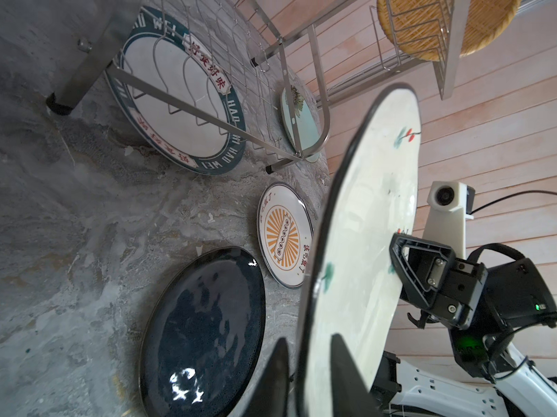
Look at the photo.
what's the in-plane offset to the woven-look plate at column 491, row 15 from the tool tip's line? 23.6cm right and 16.7cm up, roughly.
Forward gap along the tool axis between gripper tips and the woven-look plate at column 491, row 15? Around 30.9cm forward.
